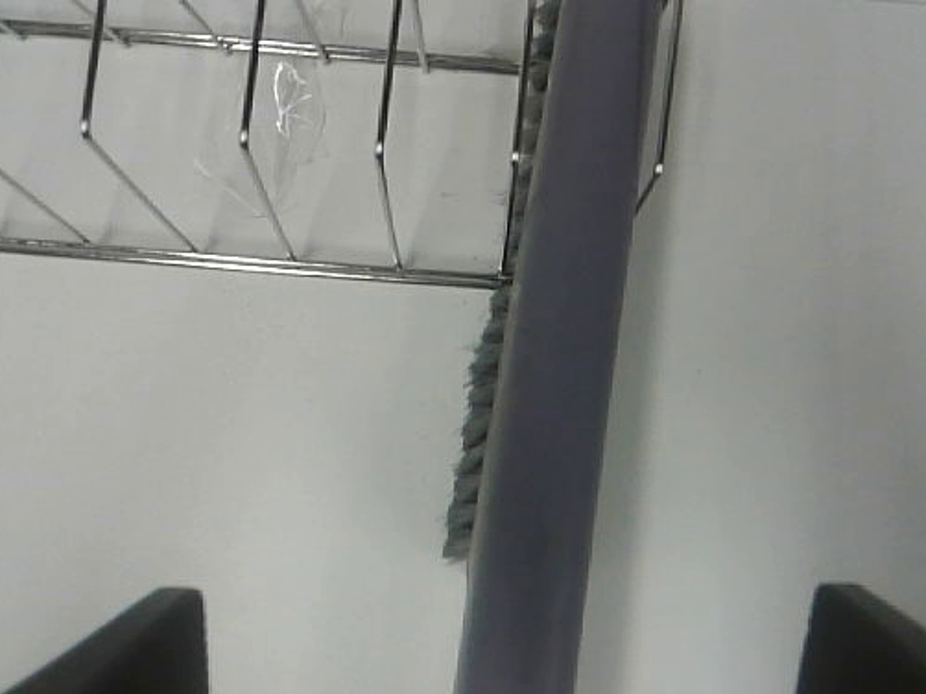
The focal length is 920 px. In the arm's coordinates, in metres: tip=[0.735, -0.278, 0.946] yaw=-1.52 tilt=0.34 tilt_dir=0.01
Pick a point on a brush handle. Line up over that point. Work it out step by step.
Brush handle: pixel (530, 554)
Where the gripper would land: (485, 516)
Error right in the image ≈ 0.012 m
Error up in the image ≈ -0.010 m
Image right, in the arm's axes = (cos(yaw), sin(yaw)) = (cos(-1.52), sin(-1.52)) = (0.051, -0.999)
Image up, in the arm's axes = (-sin(yaw), cos(yaw)) = (0.999, 0.051)
Move = error right × image right + error up × image up = 0.012 × (0.051, -0.999) + (-0.010) × (0.999, 0.051) = (-0.009, -0.012) m
Goal = tip + move = (0.735, -0.278) + (-0.009, -0.012) = (0.726, -0.290) m
Distance to move = √((-0.009)² + (-0.012)²) = 0.015 m
Lined up already (within 0.02 m)? 0.015 < 0.02, so yes
